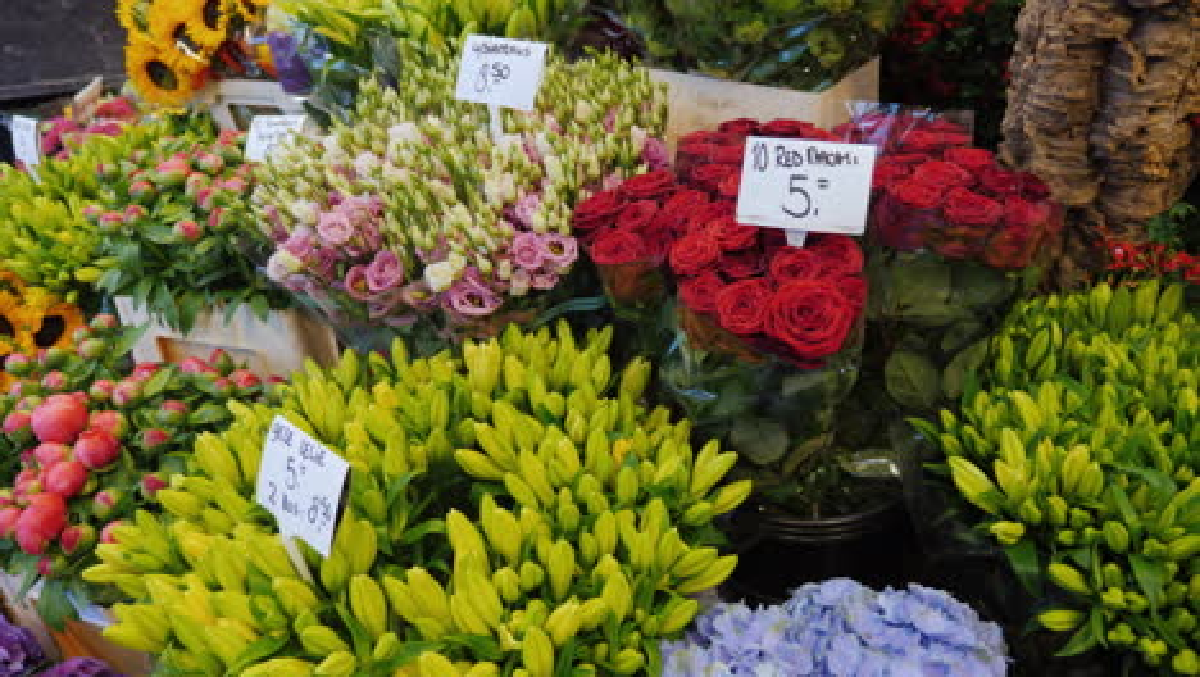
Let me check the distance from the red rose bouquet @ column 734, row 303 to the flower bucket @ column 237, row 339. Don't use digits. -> three feet
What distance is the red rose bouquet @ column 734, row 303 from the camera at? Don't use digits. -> five feet
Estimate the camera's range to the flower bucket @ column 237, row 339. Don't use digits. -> seven feet
